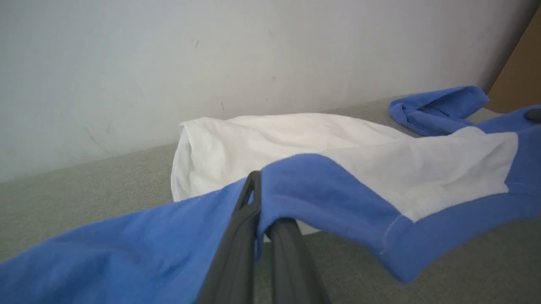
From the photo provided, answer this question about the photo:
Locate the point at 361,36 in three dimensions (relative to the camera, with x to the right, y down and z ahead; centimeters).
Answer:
(21.5, -25.8, 48.1)

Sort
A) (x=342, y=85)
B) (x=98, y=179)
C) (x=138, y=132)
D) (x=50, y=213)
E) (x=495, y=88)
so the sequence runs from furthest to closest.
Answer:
1. (x=495, y=88)
2. (x=342, y=85)
3. (x=138, y=132)
4. (x=98, y=179)
5. (x=50, y=213)

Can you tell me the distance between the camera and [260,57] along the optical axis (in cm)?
43.3

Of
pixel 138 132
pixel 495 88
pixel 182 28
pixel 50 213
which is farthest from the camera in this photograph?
pixel 495 88

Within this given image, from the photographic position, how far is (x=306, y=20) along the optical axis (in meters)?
0.422

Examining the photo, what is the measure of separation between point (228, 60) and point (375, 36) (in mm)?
354

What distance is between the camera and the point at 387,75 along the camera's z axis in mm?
567

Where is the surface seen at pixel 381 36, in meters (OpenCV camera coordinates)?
(0.272, -0.269, 0.497)

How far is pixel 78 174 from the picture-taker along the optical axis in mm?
280

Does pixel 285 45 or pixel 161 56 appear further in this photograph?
pixel 285 45

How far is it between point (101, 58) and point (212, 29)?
195mm

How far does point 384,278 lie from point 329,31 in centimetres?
46.0

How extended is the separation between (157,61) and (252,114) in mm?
219

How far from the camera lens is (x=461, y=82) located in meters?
0.684

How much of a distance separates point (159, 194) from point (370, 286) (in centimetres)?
22.1

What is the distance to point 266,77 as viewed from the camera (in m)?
0.460

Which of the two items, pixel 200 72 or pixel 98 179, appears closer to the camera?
pixel 98 179

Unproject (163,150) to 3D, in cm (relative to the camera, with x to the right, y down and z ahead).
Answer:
(-16.5, 0.5, 32.4)

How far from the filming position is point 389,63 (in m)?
0.548

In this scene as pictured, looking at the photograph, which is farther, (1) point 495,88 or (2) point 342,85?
(1) point 495,88

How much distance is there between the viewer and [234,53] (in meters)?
0.412

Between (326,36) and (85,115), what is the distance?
0.508 metres

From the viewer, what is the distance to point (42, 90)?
13.21 inches
